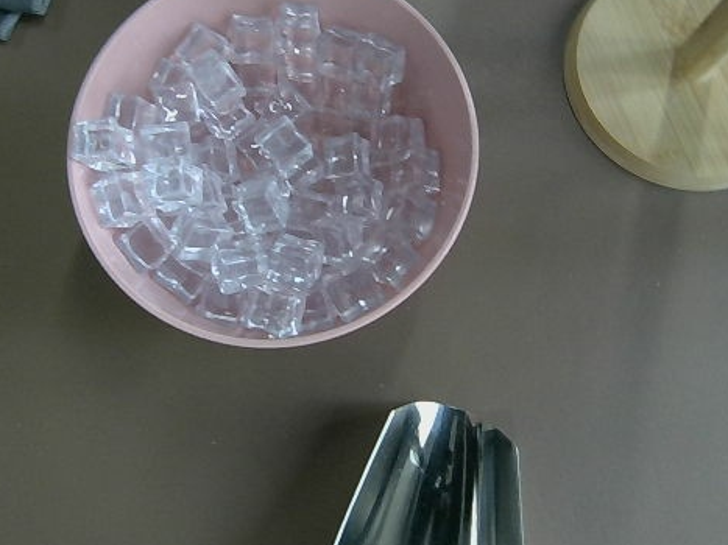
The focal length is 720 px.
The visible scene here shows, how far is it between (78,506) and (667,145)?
1.319 ft

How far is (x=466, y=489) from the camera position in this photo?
1.272 feet

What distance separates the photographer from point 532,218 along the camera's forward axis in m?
0.439

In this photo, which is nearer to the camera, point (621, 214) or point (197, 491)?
point (197, 491)

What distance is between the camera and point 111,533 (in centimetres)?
40.0

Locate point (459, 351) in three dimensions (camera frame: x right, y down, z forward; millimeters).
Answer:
(55, 45, 422)

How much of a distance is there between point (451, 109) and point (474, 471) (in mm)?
190

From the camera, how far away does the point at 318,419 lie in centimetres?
41.3

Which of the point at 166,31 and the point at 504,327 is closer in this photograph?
the point at 166,31

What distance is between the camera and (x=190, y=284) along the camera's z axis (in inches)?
14.34

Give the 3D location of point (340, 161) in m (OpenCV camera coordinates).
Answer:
(-0.013, -0.062, 0.400)

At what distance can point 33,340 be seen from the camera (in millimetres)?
421

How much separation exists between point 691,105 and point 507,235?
0.462 feet

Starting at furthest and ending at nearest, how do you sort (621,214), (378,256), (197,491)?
(621,214), (197,491), (378,256)

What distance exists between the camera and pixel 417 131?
39.9cm

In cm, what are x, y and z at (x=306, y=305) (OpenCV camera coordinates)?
(-2.8, 1.6, 35.2)

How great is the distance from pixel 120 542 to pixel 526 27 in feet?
1.296

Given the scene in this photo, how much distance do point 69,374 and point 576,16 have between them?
1.270 ft

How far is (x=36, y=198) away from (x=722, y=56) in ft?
1.382

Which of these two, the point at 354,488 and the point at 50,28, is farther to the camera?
the point at 50,28

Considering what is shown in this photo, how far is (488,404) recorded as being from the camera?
416 millimetres

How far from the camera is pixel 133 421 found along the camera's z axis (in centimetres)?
41.2

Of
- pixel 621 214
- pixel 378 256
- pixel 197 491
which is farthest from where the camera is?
pixel 621 214
